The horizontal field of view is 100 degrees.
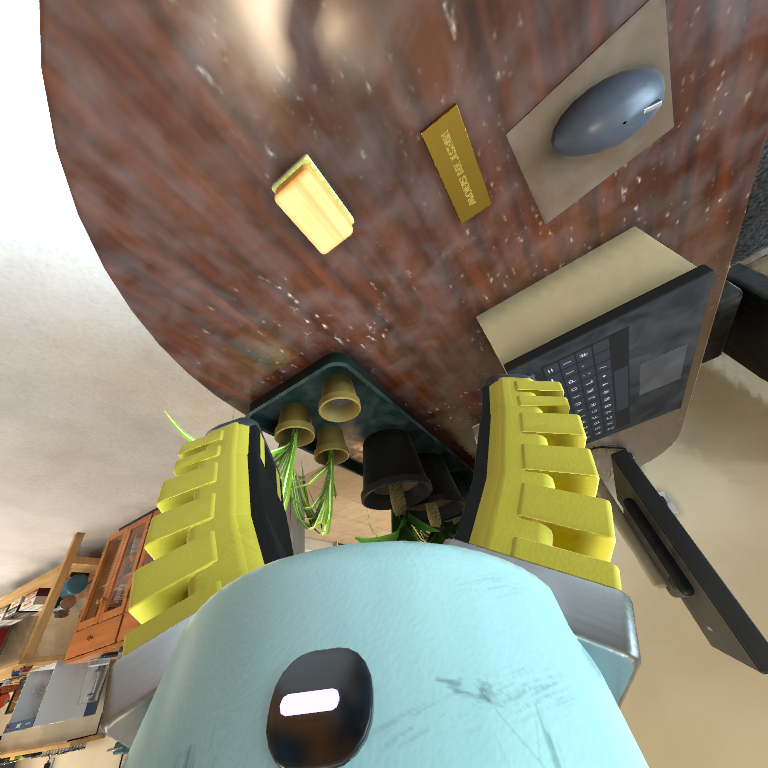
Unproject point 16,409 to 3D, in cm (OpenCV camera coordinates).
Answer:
(-169.9, 11.8, 147.7)

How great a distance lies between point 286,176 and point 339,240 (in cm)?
7.7

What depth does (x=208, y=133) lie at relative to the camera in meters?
0.298

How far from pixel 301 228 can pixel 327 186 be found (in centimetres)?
5.2

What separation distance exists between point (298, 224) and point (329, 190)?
5.0cm

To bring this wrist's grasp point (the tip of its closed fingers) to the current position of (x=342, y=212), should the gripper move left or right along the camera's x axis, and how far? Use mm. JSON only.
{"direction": "left", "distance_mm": 41}

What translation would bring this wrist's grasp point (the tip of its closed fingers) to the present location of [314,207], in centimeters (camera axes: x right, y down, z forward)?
(-6.7, -20.0, 20.7)

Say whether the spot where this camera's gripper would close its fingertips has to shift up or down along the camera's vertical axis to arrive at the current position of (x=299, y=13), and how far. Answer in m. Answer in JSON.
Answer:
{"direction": "up", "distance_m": 0.314}

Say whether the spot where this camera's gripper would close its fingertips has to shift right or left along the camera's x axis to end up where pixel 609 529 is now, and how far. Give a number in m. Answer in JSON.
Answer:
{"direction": "right", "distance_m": 0.043}

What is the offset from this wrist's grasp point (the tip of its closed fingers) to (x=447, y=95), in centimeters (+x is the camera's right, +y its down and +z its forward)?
(6.4, -29.7, 18.9)

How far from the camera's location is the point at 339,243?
0.358 m

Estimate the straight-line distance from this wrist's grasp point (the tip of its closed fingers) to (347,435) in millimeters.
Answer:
620

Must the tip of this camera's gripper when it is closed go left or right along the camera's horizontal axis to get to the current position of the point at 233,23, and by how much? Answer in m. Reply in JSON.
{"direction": "left", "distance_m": 0.115}

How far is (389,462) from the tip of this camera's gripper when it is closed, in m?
0.567

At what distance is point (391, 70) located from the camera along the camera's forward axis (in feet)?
0.938

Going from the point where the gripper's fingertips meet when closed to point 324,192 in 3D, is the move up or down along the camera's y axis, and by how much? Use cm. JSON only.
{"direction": "up", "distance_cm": 21.2}

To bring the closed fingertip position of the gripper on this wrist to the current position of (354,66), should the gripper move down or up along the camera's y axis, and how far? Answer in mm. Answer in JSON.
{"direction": "up", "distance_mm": 300}

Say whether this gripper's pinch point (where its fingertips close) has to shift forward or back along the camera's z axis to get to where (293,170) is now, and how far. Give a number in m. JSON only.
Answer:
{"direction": "forward", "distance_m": 0.204}

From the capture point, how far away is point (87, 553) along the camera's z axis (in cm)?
288.8

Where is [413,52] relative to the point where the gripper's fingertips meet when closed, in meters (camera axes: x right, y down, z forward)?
(0.029, -0.311, 0.163)
